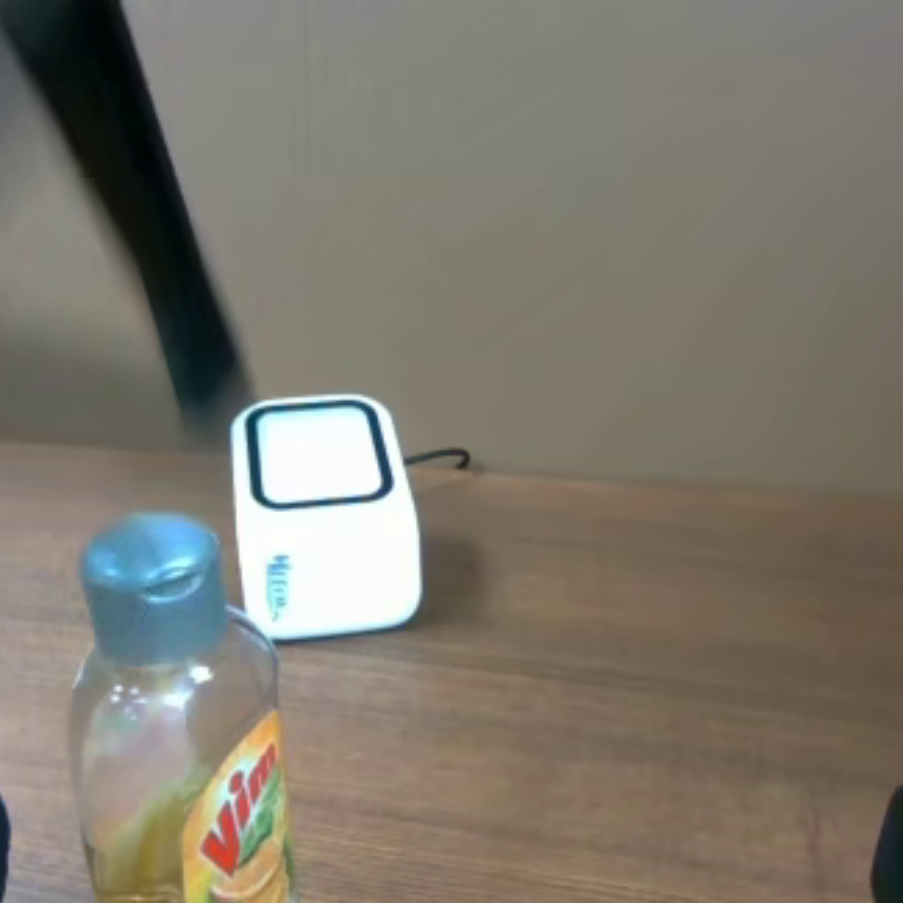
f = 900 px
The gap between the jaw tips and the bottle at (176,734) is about 13.0 centimeters.
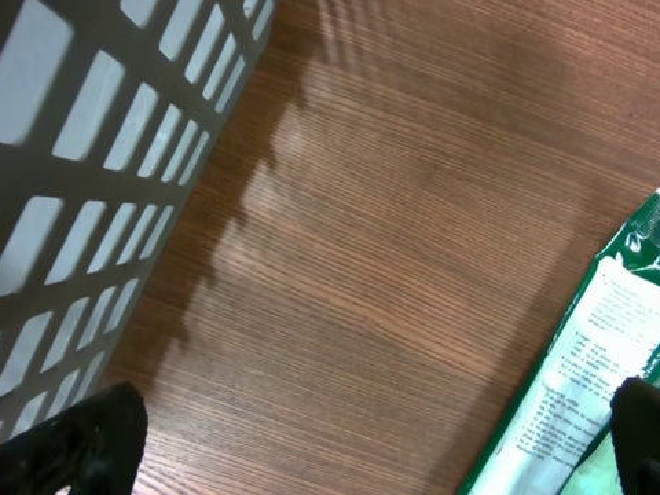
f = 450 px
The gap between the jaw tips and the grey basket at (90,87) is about 9.7 centimeters.
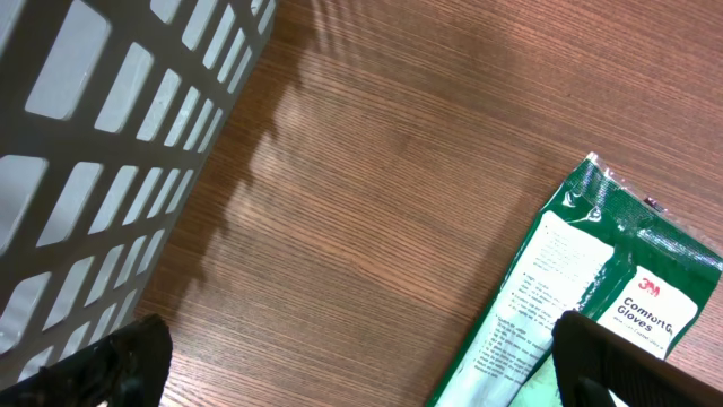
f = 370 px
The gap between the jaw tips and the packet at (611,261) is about 22.5 centimeters.
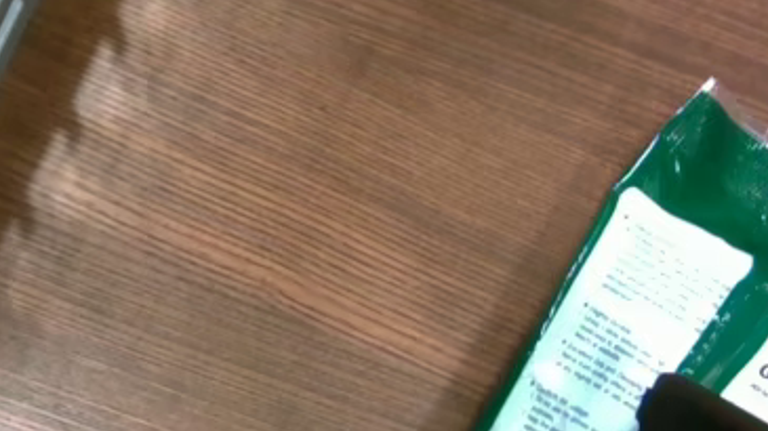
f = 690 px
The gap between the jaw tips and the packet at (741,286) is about 22.3 centimeters.
